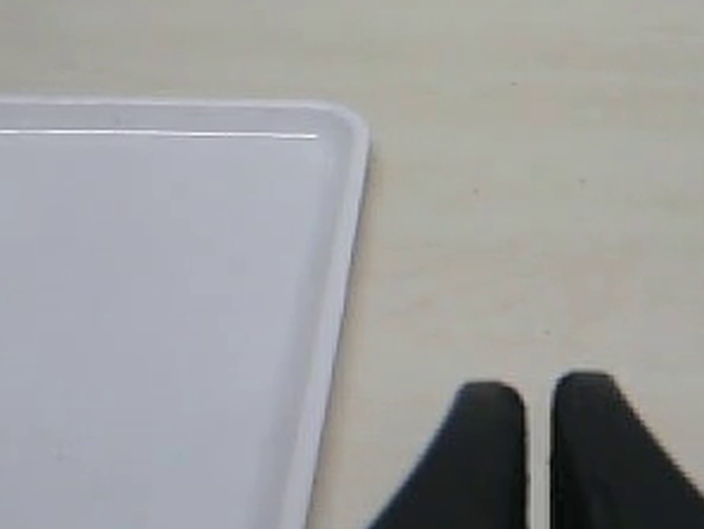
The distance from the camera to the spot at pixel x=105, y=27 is 594 millimetres.
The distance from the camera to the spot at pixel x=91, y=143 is 504 millimetres.
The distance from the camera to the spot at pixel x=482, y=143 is 496 millimetres.
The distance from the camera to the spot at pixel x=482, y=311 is 410 millimetres.
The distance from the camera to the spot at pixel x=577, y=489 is 93 millimetres.
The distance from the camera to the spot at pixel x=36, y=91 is 543 millimetres.
